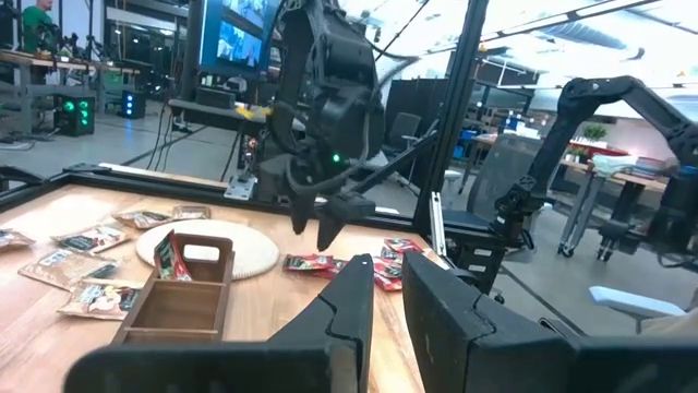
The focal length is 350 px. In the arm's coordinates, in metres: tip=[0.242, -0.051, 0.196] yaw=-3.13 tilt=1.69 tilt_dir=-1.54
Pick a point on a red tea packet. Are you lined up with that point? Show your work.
Red tea packet: pixel (168, 258)
Going straight down, the gripper lands: below the image
Gap right in the image ≈ -0.188 m
Gap up in the image ≈ 0.266 m
Image right, in the arm's axes = (cos(yaw), sin(yaw)) = (cos(-3.13), sin(-3.13)) = (-1.000, -0.012)
Image up, in the arm's axes = (-sin(yaw), cos(yaw)) = (0.012, -1.000)
Move = gap right · image right + gap up · image up = -0.188 · (-1.000, -0.012) + 0.266 · (0.012, -1.000) = (0.191, -0.264) m
New position = tip + move = (0.242, -0.051) + (0.191, -0.264) = (0.433, -0.315) m
Distance to move = √(0.191² + (-0.264)²) = 0.326 m
Lined up (within 0.02 m)? 0.326 ≥ 0.02, so no
